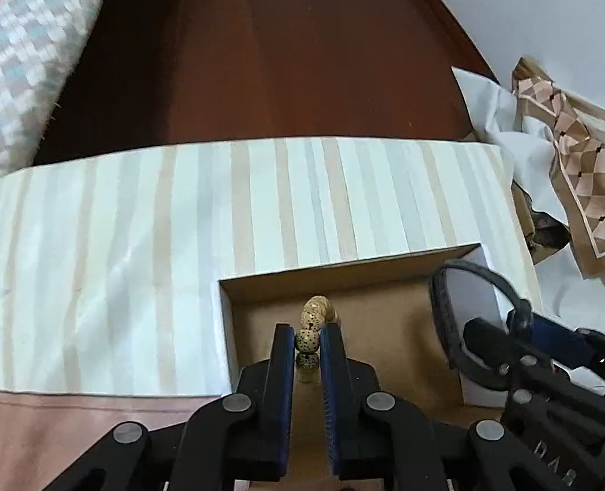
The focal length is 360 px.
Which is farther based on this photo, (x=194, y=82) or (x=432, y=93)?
(x=432, y=93)

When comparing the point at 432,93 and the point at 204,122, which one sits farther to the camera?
the point at 432,93

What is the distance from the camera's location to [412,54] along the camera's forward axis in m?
1.045

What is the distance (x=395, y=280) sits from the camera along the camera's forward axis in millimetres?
269

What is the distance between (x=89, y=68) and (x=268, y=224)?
41.15 inches

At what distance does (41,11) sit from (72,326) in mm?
499

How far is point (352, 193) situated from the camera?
303 millimetres

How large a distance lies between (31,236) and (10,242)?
0.028 metres

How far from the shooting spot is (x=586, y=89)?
23.49 inches

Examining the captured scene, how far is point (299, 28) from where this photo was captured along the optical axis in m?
1.027

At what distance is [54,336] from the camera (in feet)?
0.759

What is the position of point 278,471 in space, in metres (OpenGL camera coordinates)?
(-0.005, -0.046, -0.062)

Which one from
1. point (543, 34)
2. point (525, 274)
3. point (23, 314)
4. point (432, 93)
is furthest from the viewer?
point (432, 93)

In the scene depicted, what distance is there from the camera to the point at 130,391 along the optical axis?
0.750ft

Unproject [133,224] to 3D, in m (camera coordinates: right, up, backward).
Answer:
(-0.140, 0.017, -0.271)

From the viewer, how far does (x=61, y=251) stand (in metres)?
0.256

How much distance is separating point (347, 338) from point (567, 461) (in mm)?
194
